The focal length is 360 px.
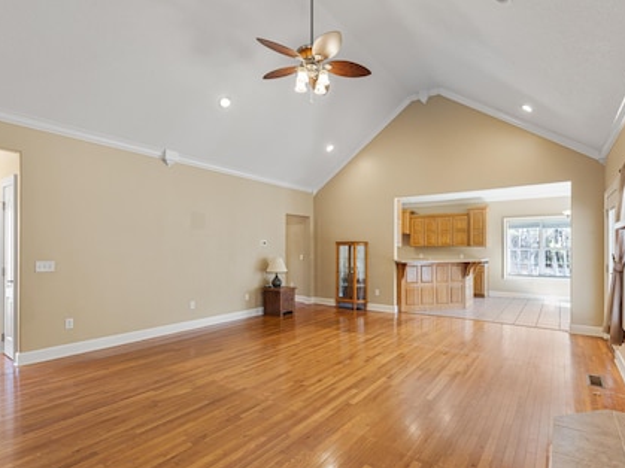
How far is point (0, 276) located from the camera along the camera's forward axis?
4956 mm

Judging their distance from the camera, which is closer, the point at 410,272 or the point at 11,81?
the point at 11,81

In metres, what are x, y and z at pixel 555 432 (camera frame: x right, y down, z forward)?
(1.52, 1.24, 1.98)

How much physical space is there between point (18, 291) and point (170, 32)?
3.32 meters

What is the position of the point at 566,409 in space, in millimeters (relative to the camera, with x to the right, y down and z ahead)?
(2068, 1427, 2587)

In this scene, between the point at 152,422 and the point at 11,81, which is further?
the point at 11,81

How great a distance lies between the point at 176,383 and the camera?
349cm

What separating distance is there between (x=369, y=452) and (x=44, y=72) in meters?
4.69

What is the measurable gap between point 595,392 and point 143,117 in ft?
19.6

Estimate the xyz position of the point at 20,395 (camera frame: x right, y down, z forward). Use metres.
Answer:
(-2.58, 1.47, 3.38)

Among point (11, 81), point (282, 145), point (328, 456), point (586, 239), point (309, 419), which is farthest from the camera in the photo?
point (282, 145)

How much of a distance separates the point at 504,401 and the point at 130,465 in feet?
9.23

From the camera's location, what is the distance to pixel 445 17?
3557mm

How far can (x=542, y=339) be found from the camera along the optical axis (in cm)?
472

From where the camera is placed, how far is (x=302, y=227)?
880cm

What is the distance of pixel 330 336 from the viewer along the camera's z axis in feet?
17.3

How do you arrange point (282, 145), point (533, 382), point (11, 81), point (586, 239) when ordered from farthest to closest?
point (282, 145) → point (586, 239) → point (11, 81) → point (533, 382)

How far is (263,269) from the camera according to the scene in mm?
7294

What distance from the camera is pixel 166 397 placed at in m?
3.19

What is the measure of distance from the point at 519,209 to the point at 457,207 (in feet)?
5.09

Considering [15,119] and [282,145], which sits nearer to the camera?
[15,119]

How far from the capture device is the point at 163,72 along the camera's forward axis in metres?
4.53

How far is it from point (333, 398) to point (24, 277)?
149 inches
